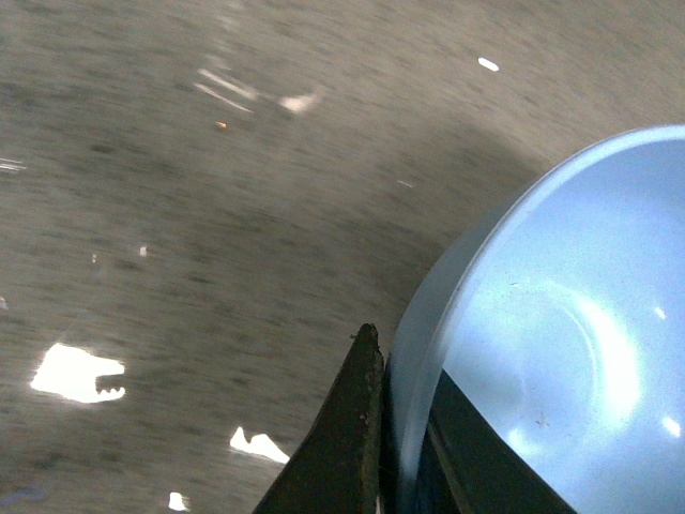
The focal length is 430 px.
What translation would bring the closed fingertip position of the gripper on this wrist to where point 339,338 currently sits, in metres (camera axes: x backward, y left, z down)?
(-0.052, 0.011, 0.009)

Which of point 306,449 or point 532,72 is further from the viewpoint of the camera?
point 532,72

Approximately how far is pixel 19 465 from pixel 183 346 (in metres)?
0.050

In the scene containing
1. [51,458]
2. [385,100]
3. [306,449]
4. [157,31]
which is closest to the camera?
[306,449]

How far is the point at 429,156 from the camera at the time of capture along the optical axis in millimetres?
179

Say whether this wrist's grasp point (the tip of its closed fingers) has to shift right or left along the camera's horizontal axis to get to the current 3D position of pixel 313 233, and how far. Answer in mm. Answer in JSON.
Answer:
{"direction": "left", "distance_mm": 21}

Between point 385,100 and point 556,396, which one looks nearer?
point 556,396

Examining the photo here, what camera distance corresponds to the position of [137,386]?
12.6cm

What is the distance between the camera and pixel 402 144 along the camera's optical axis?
0.571 ft

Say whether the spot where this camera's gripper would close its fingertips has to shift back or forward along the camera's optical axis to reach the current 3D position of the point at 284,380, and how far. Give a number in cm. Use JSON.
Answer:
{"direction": "forward", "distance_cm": 4.3}

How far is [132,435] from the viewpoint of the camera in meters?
0.124

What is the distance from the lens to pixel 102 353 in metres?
0.123

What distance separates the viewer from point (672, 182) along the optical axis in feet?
0.344

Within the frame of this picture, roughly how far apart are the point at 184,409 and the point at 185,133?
3.45 inches

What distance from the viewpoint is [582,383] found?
143 millimetres

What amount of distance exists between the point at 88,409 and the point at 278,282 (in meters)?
0.067

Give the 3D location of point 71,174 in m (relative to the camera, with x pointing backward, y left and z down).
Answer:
(-0.124, 0.079, -0.026)

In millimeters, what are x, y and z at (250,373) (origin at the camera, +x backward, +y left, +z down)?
(-140, 30, 36)

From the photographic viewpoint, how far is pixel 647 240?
125 millimetres

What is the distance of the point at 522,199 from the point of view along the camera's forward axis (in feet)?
0.235

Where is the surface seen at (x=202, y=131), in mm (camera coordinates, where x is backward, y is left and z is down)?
(-141, 46, -44)

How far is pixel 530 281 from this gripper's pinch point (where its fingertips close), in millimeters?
58

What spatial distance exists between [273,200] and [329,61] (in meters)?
0.061

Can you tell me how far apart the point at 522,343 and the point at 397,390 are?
7.5 centimetres

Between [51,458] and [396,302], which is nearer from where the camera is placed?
[51,458]

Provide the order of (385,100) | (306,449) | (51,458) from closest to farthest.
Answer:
(306,449) < (51,458) < (385,100)

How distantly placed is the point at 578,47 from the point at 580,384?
0.608 ft
